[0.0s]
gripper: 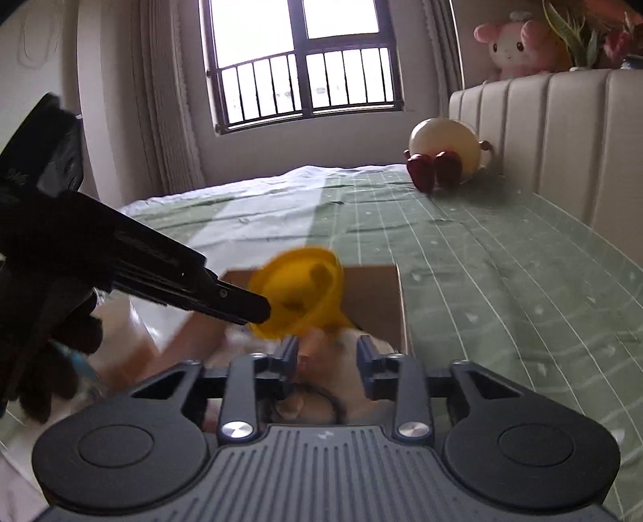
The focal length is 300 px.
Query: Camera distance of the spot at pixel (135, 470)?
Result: 38 millimeters
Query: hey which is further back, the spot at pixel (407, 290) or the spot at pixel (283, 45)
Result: the spot at pixel (283, 45)
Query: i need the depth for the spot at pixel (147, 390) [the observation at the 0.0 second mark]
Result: 65 millimeters
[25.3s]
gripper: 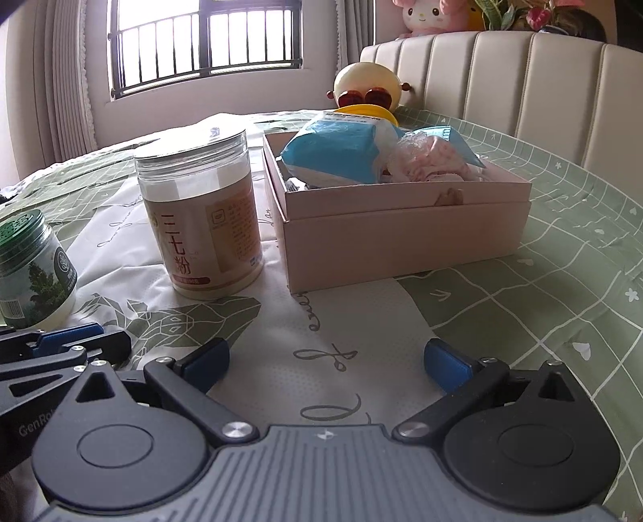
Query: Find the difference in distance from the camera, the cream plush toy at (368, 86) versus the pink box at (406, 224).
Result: 608 millimeters
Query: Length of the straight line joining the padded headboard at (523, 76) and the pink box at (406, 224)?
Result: 617 millimeters
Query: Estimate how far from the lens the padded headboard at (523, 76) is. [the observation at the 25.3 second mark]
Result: 447 millimeters
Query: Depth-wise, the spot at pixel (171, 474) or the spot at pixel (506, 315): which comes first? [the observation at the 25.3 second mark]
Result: the spot at pixel (171, 474)
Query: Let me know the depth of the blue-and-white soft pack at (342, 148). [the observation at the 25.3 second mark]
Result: 177 millimeters
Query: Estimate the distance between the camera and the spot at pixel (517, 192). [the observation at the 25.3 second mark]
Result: 188 millimeters
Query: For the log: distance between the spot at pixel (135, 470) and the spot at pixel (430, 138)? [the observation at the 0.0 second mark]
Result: 877 millimeters
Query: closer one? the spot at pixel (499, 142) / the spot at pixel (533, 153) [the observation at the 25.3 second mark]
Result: the spot at pixel (533, 153)
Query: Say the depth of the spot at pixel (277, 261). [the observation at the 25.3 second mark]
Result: 218 millimeters
